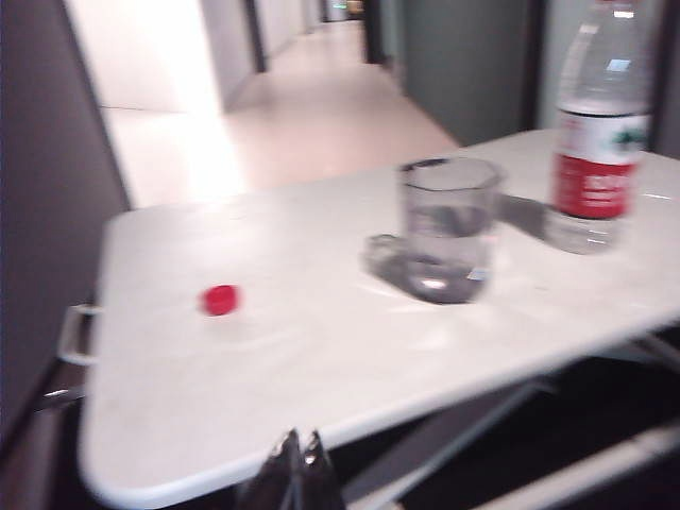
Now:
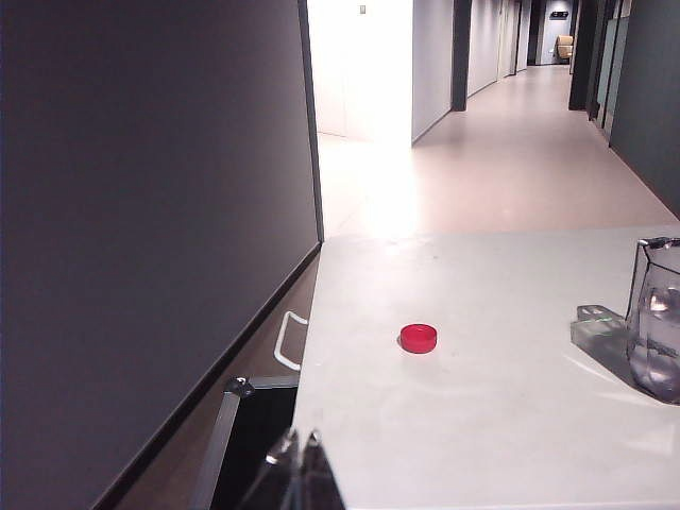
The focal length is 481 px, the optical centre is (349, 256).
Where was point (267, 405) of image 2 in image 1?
hidden
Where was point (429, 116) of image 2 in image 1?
[233, 80]
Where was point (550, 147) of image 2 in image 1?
[354, 101]
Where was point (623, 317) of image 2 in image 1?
[403, 239]
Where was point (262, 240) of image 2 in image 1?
[61, 236]
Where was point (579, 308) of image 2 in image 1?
[366, 239]
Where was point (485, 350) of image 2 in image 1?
[288, 296]
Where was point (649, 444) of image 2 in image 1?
[430, 343]
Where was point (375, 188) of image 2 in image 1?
[190, 161]
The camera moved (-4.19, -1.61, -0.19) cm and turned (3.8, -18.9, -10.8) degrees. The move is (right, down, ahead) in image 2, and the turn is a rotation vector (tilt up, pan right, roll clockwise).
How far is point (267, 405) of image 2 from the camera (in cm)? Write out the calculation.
Same point in image 1: hidden, so can't triangulate
Estimated depth ≈ 80.0 cm
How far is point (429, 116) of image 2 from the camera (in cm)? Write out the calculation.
Same point in image 1: (233, 80)
Lens distortion: small
With the camera's turn undone = (233, 80) rotated by (-3.8, 18.9, 10.8) degrees = (425, 114)
Parallax in x = 425 - 429 = -4 px, too small to triangulate
Estimated depth ≈ 610.6 cm
